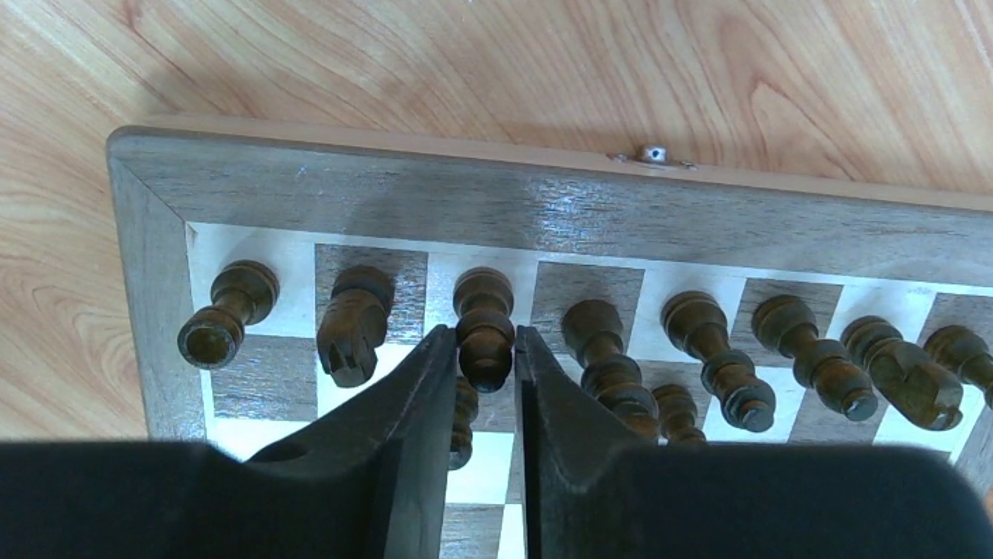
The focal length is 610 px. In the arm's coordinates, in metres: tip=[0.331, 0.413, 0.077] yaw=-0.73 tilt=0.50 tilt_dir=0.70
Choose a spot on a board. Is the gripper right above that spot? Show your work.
Board: at (310, 199)
Going straight down, the gripper lands at: (485, 337)
Gap right in the picture ≈ -0.044 m
Gap up in the picture ≈ 0.029 m
Picture right, in the arm's axes = (cos(yaw), sin(yaw)) = (cos(-0.73), sin(-0.73)) = (0.745, -0.667)
Picture up, in the arm's axes = (-sin(yaw), cos(yaw)) = (0.667, 0.745)
Move = gap right × picture right + gap up × picture up = -0.044 × (0.745, -0.667) + 0.029 × (0.667, 0.745) = (-0.013, 0.051) m
Goal = tip + move = (0.331, 0.413) + (-0.013, 0.051) = (0.318, 0.464) m
Distance to move = √((-0.013)² + 0.051²) = 0.053 m
Lined up (within 0.02 m)? 0.053 ≥ 0.02, so no
